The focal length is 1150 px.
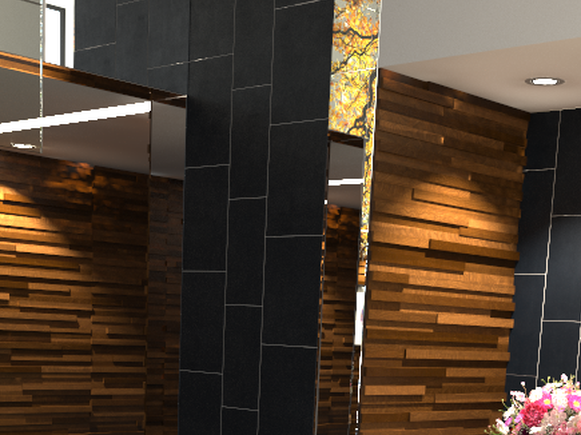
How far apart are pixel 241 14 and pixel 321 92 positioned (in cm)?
74

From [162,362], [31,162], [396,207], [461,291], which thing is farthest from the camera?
[31,162]

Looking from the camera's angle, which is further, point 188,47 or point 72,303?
point 72,303

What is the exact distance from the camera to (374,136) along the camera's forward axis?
5901 millimetres

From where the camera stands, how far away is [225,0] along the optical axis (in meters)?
6.71

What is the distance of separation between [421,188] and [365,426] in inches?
48.6

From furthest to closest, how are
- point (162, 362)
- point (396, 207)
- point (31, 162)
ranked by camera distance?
point (31, 162) > point (162, 362) > point (396, 207)

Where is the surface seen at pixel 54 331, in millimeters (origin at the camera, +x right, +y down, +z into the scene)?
(-1934, 909, 9593)

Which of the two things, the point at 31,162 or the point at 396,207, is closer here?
the point at 396,207

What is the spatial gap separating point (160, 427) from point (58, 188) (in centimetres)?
341

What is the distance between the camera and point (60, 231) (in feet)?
31.9

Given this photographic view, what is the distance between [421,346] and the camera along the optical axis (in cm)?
613

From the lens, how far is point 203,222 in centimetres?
669

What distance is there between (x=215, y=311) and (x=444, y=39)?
191 centimetres

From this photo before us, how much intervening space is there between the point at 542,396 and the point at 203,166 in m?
2.32

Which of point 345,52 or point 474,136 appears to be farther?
point 474,136

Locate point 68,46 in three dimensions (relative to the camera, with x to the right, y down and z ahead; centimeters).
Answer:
(-111, -81, 630)

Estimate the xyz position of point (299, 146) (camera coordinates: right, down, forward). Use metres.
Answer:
(0.05, -0.34, 6.23)

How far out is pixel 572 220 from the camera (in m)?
6.55

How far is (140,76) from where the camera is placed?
6627 mm

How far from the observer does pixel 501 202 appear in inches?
262

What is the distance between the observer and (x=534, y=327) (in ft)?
21.7

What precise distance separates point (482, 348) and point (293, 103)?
1.67m
